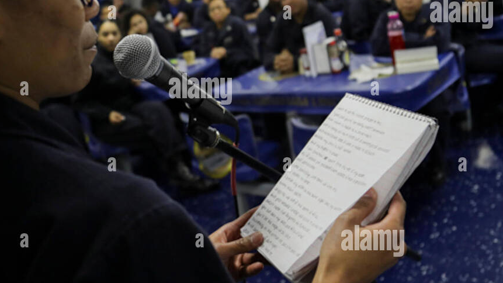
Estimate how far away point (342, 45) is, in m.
3.668
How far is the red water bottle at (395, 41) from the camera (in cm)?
352.6
